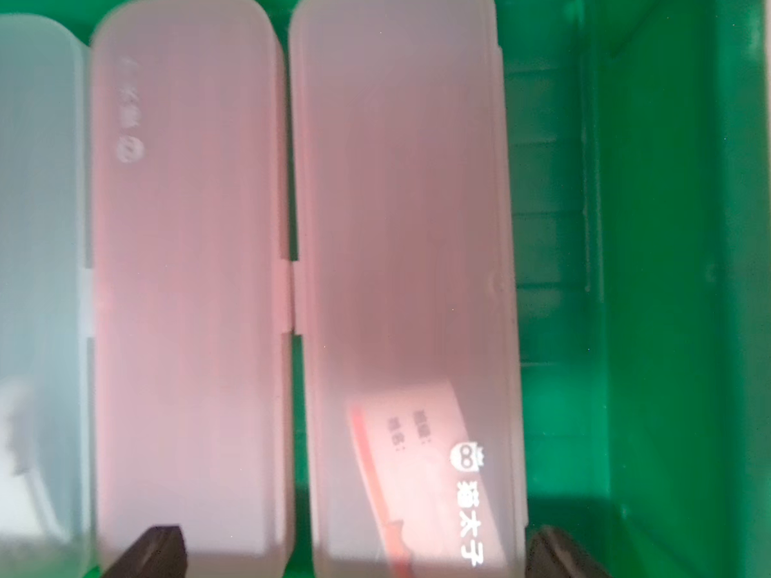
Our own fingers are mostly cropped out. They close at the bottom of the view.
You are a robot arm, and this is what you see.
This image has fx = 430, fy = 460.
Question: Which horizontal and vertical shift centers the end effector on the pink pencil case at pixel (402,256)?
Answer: 1.0 cm right; 3.7 cm up

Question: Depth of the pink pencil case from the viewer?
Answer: approx. 14.7 cm

